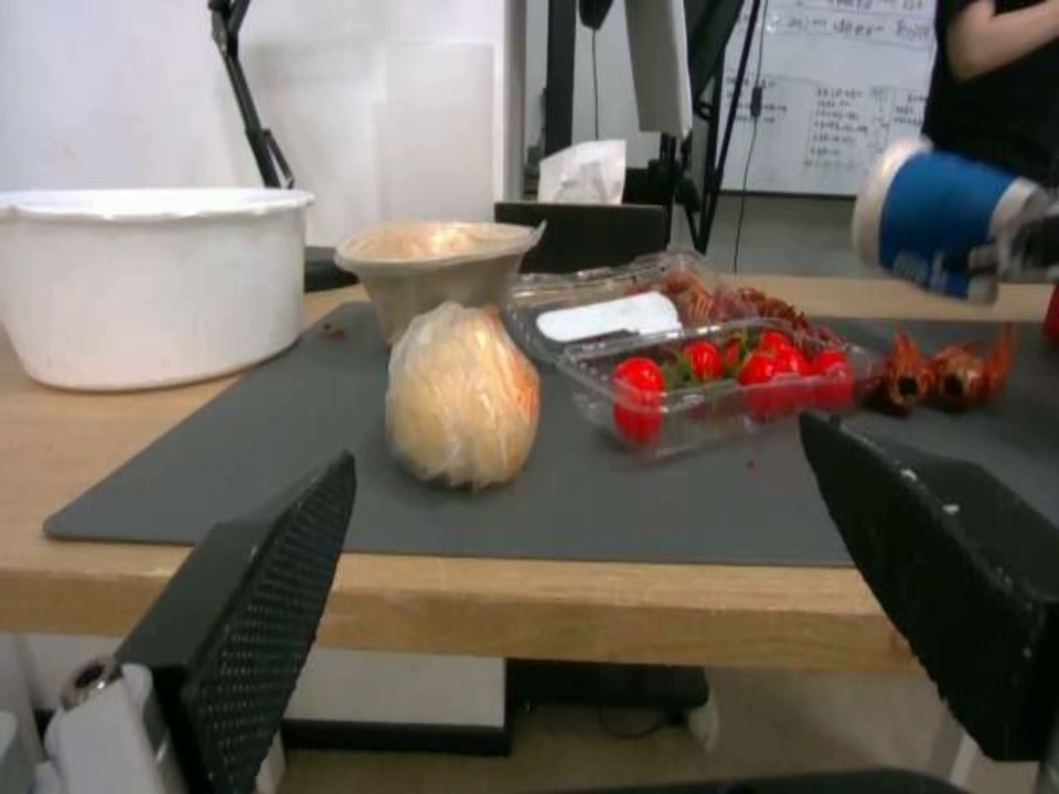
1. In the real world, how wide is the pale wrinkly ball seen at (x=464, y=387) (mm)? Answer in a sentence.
A grasp on the pale wrinkly ball seen at (x=464, y=387) requires a jaw opening of about 73 mm.
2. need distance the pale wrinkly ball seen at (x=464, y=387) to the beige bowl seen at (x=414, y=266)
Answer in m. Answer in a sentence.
The segment joining the pale wrinkly ball seen at (x=464, y=387) and the beige bowl seen at (x=414, y=266) has a length of 0.153 m.
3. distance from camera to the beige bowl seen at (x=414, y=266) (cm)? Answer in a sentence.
From the lens, the beige bowl seen at (x=414, y=266) is about 37.3 cm away.
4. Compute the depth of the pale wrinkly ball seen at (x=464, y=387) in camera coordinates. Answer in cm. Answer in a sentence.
The distance from the camera to the pale wrinkly ball seen at (x=464, y=387) is 24.4 cm.
